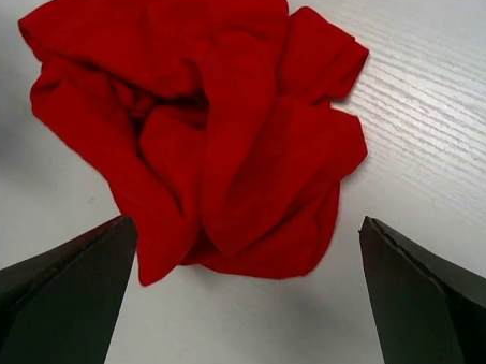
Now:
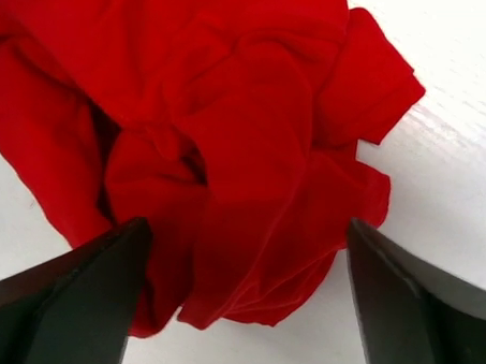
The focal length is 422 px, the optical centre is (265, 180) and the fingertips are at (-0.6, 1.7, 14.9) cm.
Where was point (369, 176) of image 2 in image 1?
[339, 117]
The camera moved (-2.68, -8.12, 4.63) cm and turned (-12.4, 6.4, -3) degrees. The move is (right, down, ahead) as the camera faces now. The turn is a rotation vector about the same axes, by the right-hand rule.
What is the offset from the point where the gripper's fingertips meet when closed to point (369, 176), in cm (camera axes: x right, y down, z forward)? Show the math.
Same point in image 1: (339, 117)
Lens distortion: small
With the camera's turn undone = (339, 117) rotated by (12.4, -6.4, 3) degrees = (300, 24)
Disparity in y = 24 - 176 = -152 px
Pixels from centre = 24 - 180 = -156 px
Depth = (focal length · move down - pixels from centre · move ahead) / disparity = (422 · (-8.12) - (-156) · 4.63) / (-152) = (-3426.64 - (-722.28)) / (-152) = -2704.36 / (-152) = 17.8 cm
Right of the camera = (x - centre x) · depth / focal length = (369 - 265) · 17.8 / 422 = 4.4 cm
Down from the camera = (y - centre y) · depth / focal length = (176 - 180) · 17.8 / 422 = -0.2 cm
From the fingertips = (right, down, depth) - fingertips = (4.4, -0.2, 17.8) - (-0.6, 1.7, 14.9) = (5.0, -1.9, 2.9) cm
Would the fingertips close on that exact spot? no
